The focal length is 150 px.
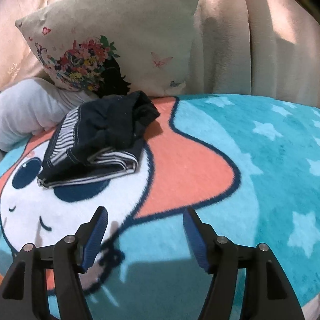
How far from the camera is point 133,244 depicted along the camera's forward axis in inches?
4.47

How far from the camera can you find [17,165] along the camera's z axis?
244mm

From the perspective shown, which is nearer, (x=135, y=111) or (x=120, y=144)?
(x=120, y=144)

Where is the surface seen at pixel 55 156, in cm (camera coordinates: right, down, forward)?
(-13.4, -0.7, 16.2)

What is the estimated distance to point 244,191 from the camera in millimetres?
135

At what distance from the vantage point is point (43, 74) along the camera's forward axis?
273mm

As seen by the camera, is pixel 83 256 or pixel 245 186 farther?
pixel 245 186

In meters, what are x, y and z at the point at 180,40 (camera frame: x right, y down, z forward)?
(0.042, -0.212, 0.203)

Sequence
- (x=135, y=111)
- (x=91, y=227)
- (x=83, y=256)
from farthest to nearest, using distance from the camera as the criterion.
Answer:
(x=135, y=111) > (x=91, y=227) > (x=83, y=256)

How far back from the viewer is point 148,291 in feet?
0.270

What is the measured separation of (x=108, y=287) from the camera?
0.085 m

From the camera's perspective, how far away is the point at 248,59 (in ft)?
0.791

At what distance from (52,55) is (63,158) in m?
0.227

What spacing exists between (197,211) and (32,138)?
47.2cm

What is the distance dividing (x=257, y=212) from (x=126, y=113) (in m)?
0.190

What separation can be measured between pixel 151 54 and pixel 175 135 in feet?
0.504

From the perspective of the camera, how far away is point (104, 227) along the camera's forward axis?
10.1 cm
